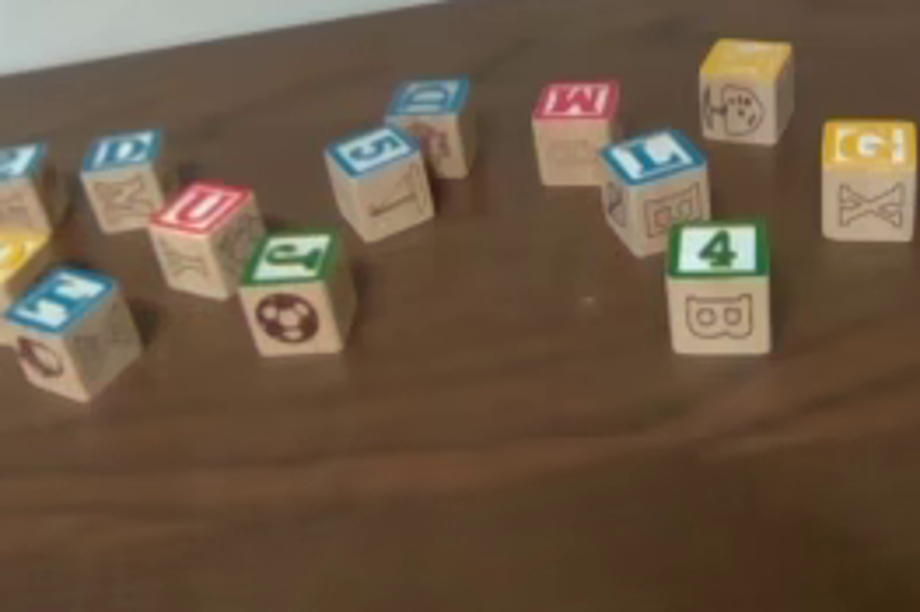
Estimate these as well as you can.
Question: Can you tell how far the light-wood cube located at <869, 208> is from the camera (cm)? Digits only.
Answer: 38.0

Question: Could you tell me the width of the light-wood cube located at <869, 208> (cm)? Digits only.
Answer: 2.9

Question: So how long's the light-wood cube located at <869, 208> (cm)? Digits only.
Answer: 4.0

